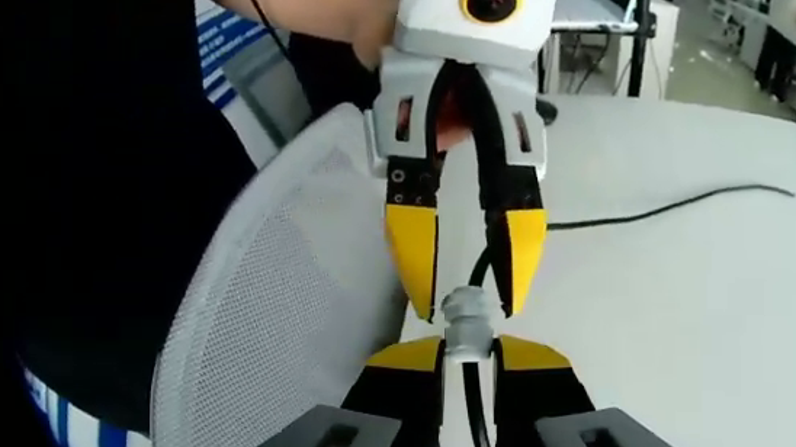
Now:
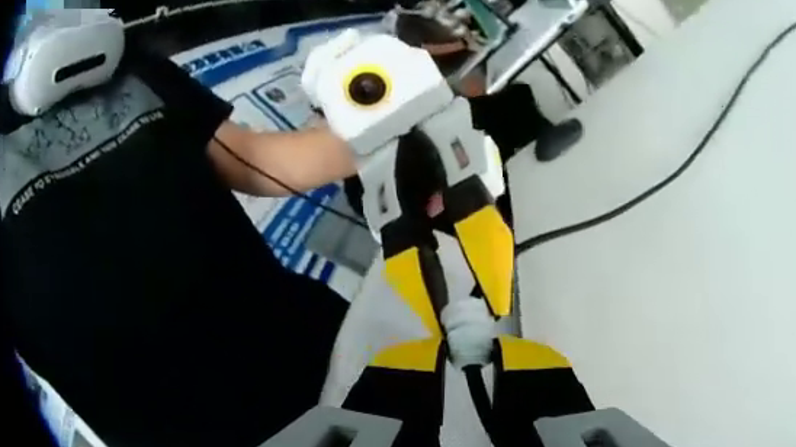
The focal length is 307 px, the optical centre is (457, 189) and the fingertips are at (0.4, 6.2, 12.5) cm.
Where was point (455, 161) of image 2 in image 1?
[516, 138]
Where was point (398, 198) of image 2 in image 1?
[426, 132]
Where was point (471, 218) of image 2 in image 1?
[522, 213]
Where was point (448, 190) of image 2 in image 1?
[502, 165]
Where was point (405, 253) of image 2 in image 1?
[421, 211]
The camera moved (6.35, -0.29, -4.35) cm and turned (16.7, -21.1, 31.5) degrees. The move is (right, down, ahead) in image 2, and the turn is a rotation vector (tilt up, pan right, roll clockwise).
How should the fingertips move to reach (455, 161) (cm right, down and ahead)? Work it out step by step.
Match in image 1: (516, 138)
Lens distortion: small
Corrected for the turn = (516, 138) rotated by (-16.7, 21.1, -31.5) degrees = (623, 165)
Parallax in x = 623 - 455 = 168 px
Pixels from centre = 623 - 457 = 166 px
Depth = (focal length * move right - pixels from centre * move ahead) / parallax = (307 * 6.35 - 166 * (-4.35)) / 168 = (1949.45 - (-722.1)) / 168 = 2671.55 / 168 = 15.9 cm
Right of the camera = (x - centre x) * depth / focal length = (455 - 457) * 15.9 / 307 = -0.1 cm
Down from the camera = (y - centre y) * depth / focal length = (161 - 189) * 15.9 / 307 = -1.5 cm
From the fingertips = (right, down, depth) - fingertips = (-0.1, -1.5, 15.9) - (0.4, 6.2, 12.5) = (-0.5, -7.7, 3.4) cm
Between the fingers? no
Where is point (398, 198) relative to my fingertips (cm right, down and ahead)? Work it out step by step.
Match in image 1: (426, 132)
Lens distortion: small
Corrected for the turn = (426, 132) rotated by (-16.7, 21.1, -31.5) degrees = (535, 212)
Parallax in x = 535 - 398 = 137 px
Pixels from centre = 535 - 457 = 78 px
Depth = (focal length * move right - pixels from centre * move ahead) / parallax = (307 * 6.35 - 78 * (-4.35)) / 137 = (1949.45 - (-339.3)) / 137 = 2288.75 / 137 = 16.7 cm
Right of the camera = (x - centre x) * depth / focal length = (398 - 457) * 16.7 / 307 = -3.2 cm
Down from the camera = (y - centre y) * depth / focal length = (198 - 189) * 16.7 / 307 = 0.5 cm
From the fingertips = (right, down, depth) - fingertips = (-3.2, 0.5, 16.7) - (0.4, 6.2, 12.5) = (-3.6, -5.7, 4.2) cm
Between the fingers? no
